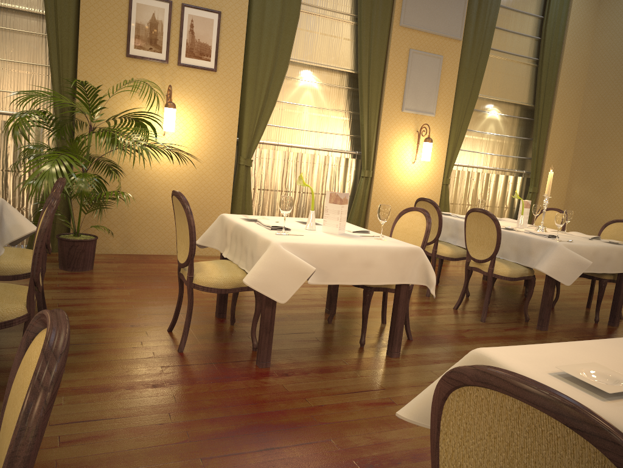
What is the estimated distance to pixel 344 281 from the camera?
3.22 metres

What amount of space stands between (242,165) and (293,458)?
169 inches

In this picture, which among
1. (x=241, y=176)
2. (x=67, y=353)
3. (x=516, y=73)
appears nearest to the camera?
(x=67, y=353)

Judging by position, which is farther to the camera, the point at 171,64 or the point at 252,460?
the point at 171,64

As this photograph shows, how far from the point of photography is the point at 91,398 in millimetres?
2567

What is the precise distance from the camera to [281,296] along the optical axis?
2.98m

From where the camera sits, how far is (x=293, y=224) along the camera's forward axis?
3.80 m

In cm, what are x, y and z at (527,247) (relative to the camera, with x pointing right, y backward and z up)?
(188, -469, -12)

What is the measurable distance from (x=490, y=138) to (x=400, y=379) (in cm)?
554

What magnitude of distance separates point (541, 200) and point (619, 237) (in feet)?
9.68

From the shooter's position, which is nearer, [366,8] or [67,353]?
[67,353]

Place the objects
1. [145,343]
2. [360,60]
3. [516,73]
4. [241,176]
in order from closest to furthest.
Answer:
1. [145,343]
2. [241,176]
3. [360,60]
4. [516,73]

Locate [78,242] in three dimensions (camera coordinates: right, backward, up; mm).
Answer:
(-2056, -4754, -78)

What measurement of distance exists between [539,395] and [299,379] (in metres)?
2.36

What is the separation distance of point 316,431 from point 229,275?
1156 millimetres

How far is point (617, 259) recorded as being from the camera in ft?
15.6

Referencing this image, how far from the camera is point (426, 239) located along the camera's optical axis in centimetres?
381

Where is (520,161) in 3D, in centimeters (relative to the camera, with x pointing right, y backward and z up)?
(316, -815, 109)

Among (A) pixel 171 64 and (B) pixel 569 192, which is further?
(B) pixel 569 192

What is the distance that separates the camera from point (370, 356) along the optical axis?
3515mm

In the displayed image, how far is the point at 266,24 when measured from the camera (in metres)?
5.95

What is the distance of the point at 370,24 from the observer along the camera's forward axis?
255 inches

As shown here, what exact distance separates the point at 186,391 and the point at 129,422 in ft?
1.30
